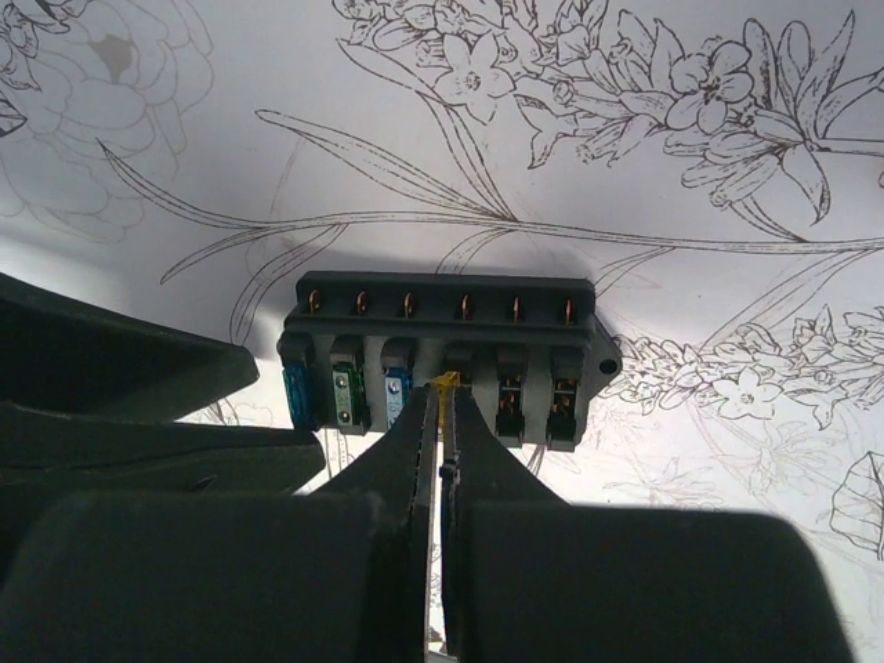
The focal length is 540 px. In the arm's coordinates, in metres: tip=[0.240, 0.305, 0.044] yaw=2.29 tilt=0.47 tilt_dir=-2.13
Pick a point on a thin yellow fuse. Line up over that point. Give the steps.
Thin yellow fuse: pixel (446, 380)
Spot straight below the gripper: (433, 378)
Gap right in the picture ≈ 0.005 m
Gap up in the picture ≈ 0.005 m
Picture right, in the arm's axes = (cos(yaw), sin(yaw)) = (cos(2.29), sin(2.29)) = (-0.659, 0.752)
Picture up, in the arm's axes = (-sin(yaw), cos(yaw)) = (-0.752, -0.659)
Move = gap right · picture right + gap up · picture up = 0.005 · (-0.659, 0.752) + 0.005 · (-0.752, -0.659) = (-0.007, 0.000) m
New position = tip + move = (0.240, 0.305) + (-0.007, 0.000) = (0.233, 0.305) m
Length of the move = √((-0.007)² + 0.000²) = 0.007 m
Lined up before the move (within 0.02 m)? 0.007 < 0.02, so yes
